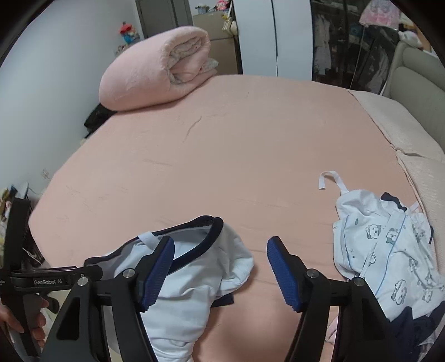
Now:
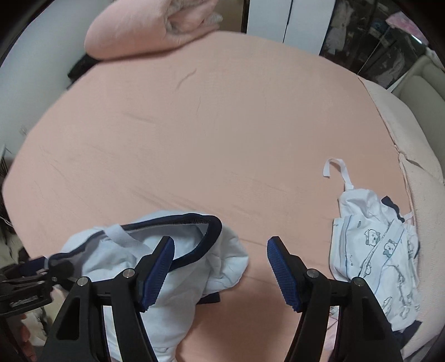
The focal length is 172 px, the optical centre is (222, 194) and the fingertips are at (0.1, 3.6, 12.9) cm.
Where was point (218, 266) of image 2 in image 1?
[227, 265]
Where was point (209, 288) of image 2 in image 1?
[223, 289]
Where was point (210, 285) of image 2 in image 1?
[223, 286]
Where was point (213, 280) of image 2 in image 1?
[225, 281]
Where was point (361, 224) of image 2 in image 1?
[359, 221]
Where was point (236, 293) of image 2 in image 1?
[248, 294]
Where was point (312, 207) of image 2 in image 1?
[310, 216]
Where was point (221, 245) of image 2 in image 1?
[227, 246]
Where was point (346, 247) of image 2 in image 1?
[346, 244]
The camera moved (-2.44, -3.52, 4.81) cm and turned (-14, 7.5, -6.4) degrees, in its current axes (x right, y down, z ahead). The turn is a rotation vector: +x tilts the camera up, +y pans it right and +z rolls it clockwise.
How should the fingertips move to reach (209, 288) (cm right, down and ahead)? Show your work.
In image 1: (223, 289)
Lens distortion: noticeable, but triangulation still works here
Without the rotation = (223, 289) rotated by (14, -7.5, 6.4) degrees = (194, 239)
Parallax in y = 239 - 288 = -49 px
Pixels from centre = 239 - 194 = 45 px
Depth = (focal length * move down - pixels from centre * move ahead) / parallax = (172 * (-3.52) - 45 * 4.81) / (-49) = (-605.44 - 216.45) / (-49) = -821.89 / (-49) = 16.8 cm
Right of the camera ~ -1.4 cm
Down from the camera ~ 10.2 cm
Offset = (right, down, depth) - fingertips = (-1.4, 10.2, 16.8) - (0.1, 3.6, 12.9) = (-1.5, 6.6, 3.9) cm
Between the fingers? no
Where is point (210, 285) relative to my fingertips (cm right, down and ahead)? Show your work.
In image 1: (223, 286)
Lens distortion: noticeable, but triangulation still works here
Without the rotation = (223, 286) rotated by (14, -7.5, 6.4) degrees = (194, 236)
Parallax in y = 236 - 285 = -49 px
Pixels from centre = 236 - 194 = 42 px
Depth = (focal length * move down - pixels from centre * move ahead) / parallax = (172 * (-3.52) - 42 * 4.81) / (-49) = (-605.44 - 202.02) / (-49) = -807.46 / (-49) = 16.5 cm
Right of the camera ~ -1.3 cm
Down from the camera ~ 9.7 cm
Offset = (right, down, depth) - fingertips = (-1.3, 9.7, 16.5) - (0.1, 3.6, 12.9) = (-1.4, 6.1, 3.6) cm
Between the fingers? no
